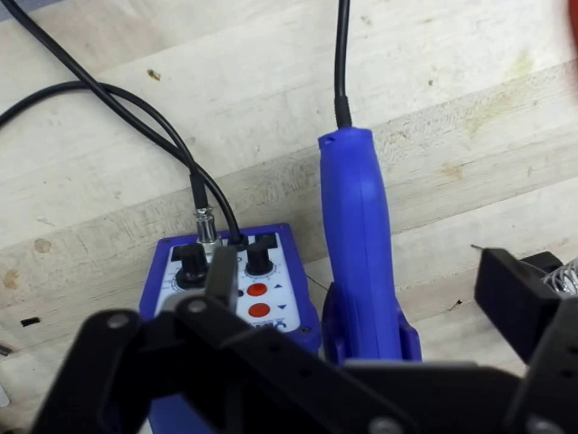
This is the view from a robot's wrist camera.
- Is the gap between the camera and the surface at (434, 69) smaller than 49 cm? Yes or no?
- Yes
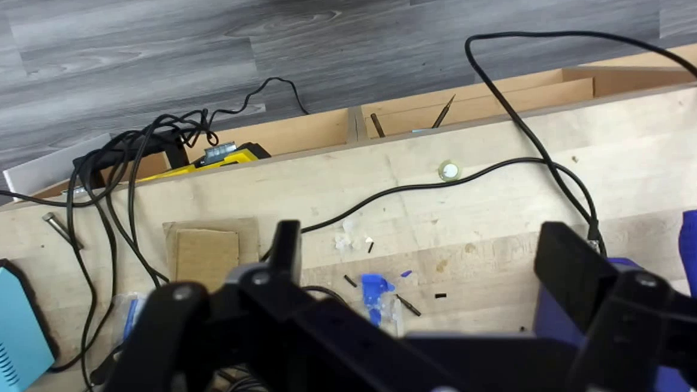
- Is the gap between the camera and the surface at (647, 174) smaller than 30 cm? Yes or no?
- No
